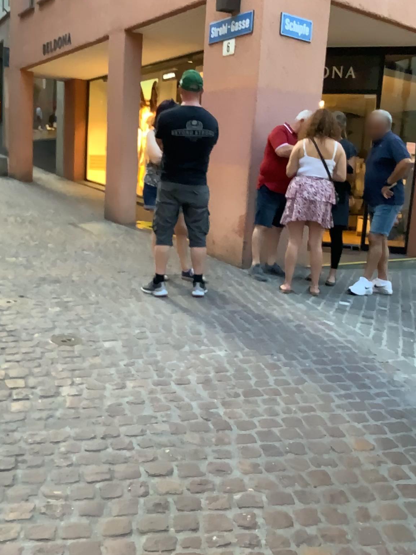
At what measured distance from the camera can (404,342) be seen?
13.1 ft

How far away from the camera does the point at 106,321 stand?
4002 millimetres

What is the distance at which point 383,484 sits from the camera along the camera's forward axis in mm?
2233

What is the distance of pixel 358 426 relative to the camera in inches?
106

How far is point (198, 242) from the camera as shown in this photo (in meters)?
4.76

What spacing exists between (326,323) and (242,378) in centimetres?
128

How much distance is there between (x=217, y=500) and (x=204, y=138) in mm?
3035

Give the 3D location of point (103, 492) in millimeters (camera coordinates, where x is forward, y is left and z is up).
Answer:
(2069, 370, -761)

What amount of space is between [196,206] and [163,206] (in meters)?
0.26

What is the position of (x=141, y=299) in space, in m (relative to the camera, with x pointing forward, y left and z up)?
(4.59, 0.52, -0.17)

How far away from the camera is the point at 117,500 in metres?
2.03

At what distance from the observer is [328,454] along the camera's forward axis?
2.43 meters

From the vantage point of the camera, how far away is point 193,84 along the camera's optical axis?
453 cm

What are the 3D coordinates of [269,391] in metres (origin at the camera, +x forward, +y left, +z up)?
(3.02, -0.32, -0.59)

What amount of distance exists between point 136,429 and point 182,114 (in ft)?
9.07

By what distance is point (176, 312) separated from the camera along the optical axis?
14.1ft

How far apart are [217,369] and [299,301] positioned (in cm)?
170
